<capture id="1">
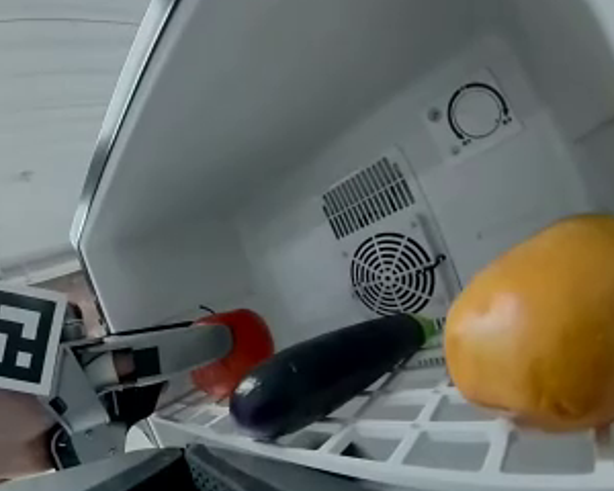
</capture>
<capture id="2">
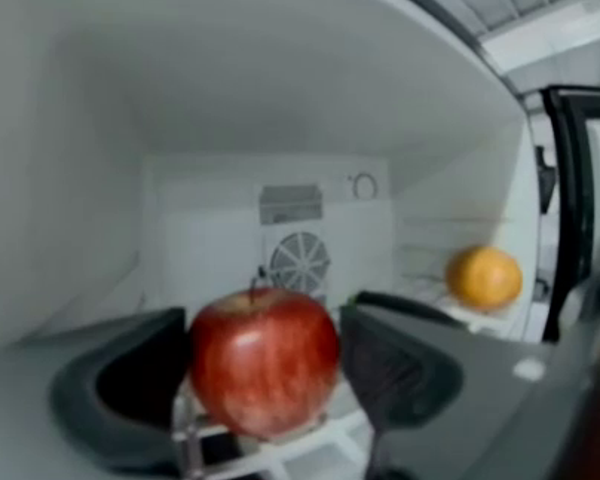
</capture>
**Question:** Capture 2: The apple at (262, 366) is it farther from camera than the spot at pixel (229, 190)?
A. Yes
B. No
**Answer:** B

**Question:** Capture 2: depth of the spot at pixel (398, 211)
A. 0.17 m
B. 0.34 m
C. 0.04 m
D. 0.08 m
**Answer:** B

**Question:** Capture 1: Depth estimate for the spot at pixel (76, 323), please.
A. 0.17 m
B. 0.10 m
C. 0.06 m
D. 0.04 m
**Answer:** A

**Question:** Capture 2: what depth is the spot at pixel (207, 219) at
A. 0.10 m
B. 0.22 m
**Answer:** B

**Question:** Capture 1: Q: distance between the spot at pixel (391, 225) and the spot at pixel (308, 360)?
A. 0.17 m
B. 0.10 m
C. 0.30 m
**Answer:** A

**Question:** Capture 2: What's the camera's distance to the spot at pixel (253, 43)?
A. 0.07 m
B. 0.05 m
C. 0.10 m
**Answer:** A

